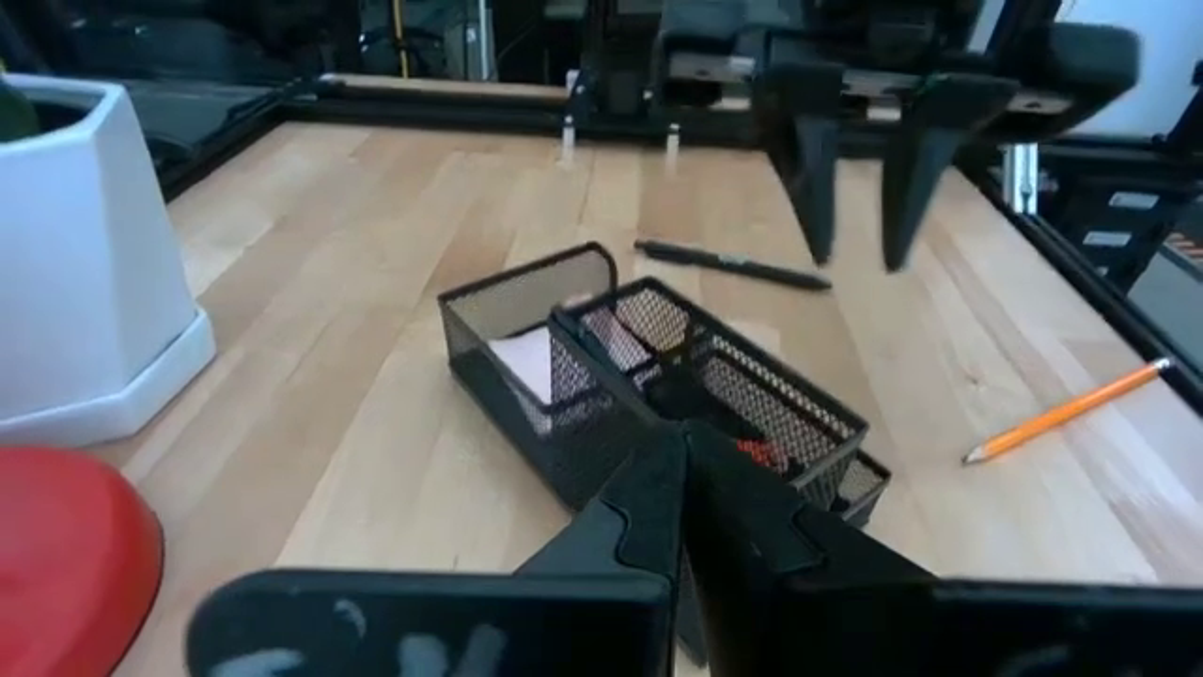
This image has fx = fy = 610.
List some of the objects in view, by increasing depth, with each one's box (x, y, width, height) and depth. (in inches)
- red round object: [0, 448, 164, 229]; 8.8 in
- white plant pot: [0, 75, 214, 371]; 10.8 in
- black mesh desk organizer: [438, 243, 451, 421]; 12.0 in
- orange pencil: [962, 357, 209, 107]; 13.4 in
- black pen: [633, 241, 198, 50]; 18.2 in

